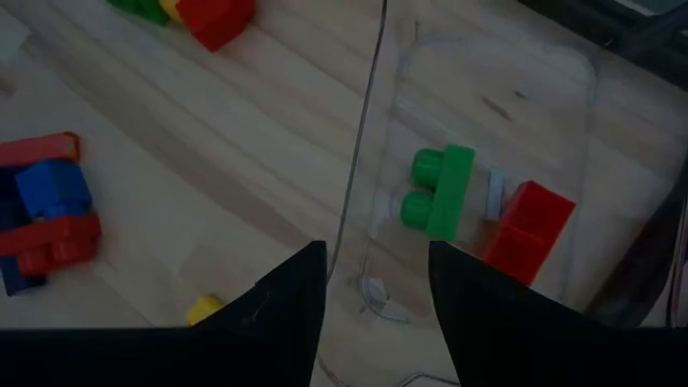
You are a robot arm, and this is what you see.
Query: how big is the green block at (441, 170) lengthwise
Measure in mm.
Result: 61
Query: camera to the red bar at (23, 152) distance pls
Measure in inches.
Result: 12.1
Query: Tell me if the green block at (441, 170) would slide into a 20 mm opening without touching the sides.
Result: No
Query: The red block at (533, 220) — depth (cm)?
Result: 22.3
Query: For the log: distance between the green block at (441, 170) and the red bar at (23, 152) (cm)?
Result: 36.1
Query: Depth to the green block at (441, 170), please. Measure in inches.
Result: 9.5
